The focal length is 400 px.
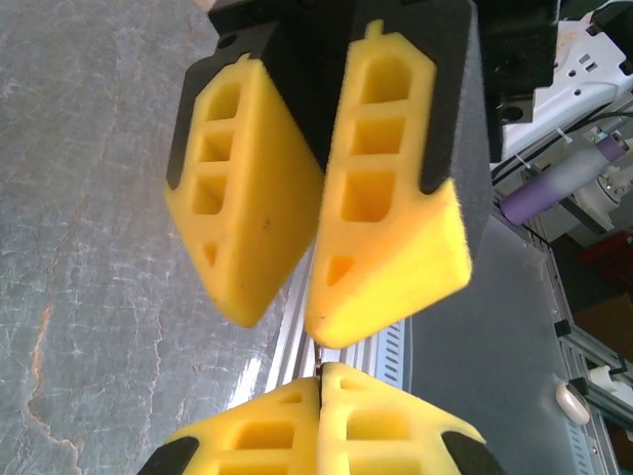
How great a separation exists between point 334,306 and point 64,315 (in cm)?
30.8

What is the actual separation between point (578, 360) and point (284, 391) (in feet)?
2.817

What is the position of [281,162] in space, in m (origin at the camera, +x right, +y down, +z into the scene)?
(-0.009, -0.020, 0.109)

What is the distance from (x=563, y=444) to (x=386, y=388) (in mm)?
680

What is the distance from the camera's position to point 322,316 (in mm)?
76

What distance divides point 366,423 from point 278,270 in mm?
48

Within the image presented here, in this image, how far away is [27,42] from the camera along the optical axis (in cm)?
41.4

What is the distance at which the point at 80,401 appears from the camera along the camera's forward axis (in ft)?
0.934

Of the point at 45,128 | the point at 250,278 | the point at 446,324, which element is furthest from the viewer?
the point at 446,324

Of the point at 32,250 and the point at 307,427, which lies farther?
the point at 32,250

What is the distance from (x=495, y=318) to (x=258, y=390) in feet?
1.497

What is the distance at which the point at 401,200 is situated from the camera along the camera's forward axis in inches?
2.83

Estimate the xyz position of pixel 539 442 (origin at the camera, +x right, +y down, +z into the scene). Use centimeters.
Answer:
(31.2, 28.8, 56.1)

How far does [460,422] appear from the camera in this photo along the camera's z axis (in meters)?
0.067

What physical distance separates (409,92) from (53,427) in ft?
1.035

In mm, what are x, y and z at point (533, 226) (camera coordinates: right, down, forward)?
(533, -28, 984)

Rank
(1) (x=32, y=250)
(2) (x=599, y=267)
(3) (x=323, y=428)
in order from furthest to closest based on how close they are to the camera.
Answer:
(2) (x=599, y=267) → (1) (x=32, y=250) → (3) (x=323, y=428)

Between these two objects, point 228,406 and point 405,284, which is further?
point 228,406

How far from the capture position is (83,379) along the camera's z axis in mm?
293

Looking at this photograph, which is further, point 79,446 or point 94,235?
point 94,235

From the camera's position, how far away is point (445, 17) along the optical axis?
0.078m

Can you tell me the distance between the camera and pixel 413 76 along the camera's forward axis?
0.253 ft

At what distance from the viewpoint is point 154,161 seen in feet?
1.408
